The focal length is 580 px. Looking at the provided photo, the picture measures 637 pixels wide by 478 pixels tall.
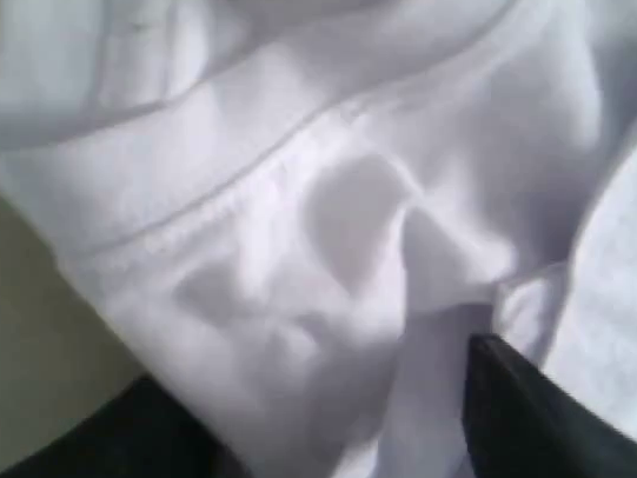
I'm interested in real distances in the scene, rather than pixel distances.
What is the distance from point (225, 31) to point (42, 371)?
0.220 ft

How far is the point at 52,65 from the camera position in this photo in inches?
3.59

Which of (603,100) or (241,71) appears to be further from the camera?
(603,100)

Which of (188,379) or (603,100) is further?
(603,100)

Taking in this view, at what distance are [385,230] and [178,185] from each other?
1.61 inches

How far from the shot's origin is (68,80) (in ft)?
0.303

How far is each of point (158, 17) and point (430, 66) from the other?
53 millimetres

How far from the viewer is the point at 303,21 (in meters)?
0.105

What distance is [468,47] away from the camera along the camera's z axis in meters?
0.118

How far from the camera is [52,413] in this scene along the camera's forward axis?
105 millimetres

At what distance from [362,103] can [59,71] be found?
0.174 ft

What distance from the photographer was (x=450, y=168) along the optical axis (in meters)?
0.122

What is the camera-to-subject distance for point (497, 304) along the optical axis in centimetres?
12.5

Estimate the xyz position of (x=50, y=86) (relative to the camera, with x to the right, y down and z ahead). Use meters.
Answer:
(-0.042, -0.024, 0.092)

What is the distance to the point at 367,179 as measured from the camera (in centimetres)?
11.5

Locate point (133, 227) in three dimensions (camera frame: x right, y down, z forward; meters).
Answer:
(-0.030, -0.002, 0.096)

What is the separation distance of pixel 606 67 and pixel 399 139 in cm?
5.8

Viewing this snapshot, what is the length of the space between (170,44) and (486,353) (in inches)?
3.02

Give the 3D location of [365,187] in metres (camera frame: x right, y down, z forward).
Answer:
(0.009, -0.010, 0.114)

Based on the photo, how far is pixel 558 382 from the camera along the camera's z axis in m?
0.130
